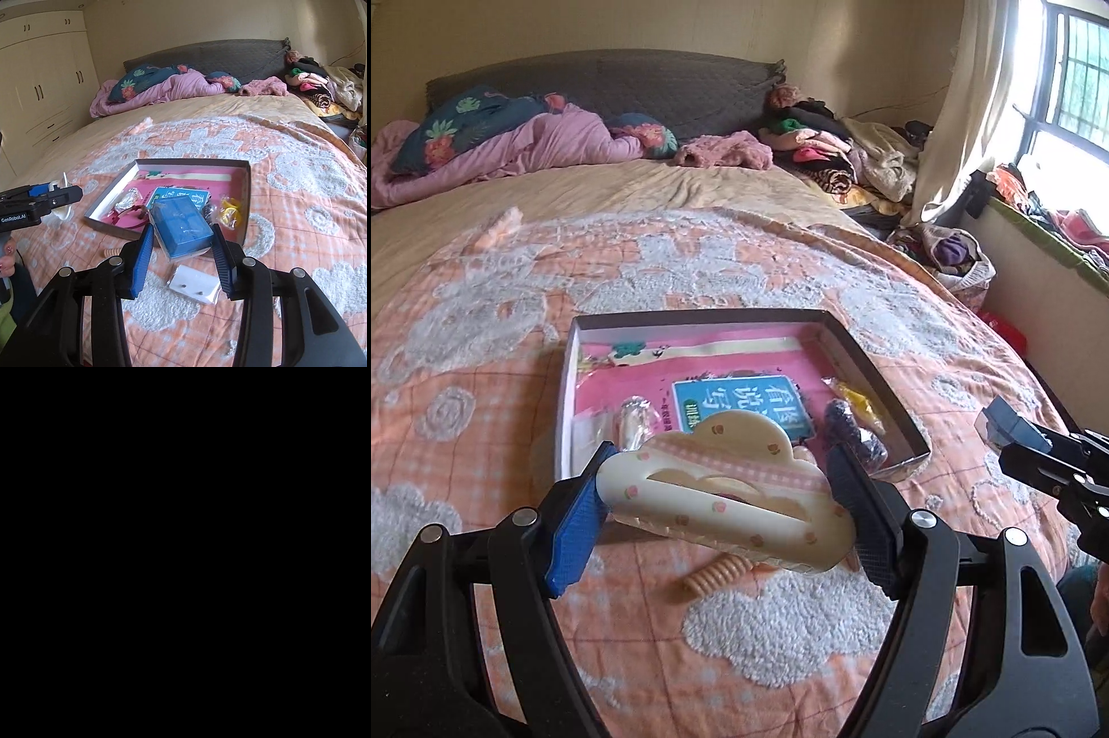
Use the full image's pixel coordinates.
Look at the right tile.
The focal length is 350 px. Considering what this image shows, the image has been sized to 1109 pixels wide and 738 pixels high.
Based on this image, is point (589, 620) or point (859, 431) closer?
point (589, 620)

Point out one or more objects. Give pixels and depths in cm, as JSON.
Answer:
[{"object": "cream cloud-shaped hair clip", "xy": [724, 494], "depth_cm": 9.6}, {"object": "tray", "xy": [860, 363], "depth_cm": 38.0}, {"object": "bed", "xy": [439, 353], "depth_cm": 30.2}]

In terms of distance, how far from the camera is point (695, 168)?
1190 mm

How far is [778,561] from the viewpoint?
0.09 metres

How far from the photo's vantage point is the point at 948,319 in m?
0.56

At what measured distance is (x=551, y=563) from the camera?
0.06 metres

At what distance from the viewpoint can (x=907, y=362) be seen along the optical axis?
0.44 meters

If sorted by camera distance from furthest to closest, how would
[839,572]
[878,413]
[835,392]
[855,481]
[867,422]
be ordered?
[835,392], [878,413], [867,422], [839,572], [855,481]

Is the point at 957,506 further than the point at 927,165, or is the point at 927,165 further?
the point at 927,165

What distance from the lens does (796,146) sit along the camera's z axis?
56.25 inches

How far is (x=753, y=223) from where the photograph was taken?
0.74 meters

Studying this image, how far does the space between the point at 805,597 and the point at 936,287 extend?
672 millimetres

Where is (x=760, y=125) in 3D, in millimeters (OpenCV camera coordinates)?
(143, -1424, 1695)

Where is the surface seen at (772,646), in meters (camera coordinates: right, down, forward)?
(0.025, 0.188, 0.180)

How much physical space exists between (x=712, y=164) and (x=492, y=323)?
121.1 centimetres

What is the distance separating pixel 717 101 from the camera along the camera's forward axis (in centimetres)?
154.7

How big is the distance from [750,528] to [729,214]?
779 millimetres

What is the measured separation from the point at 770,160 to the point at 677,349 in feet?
4.30
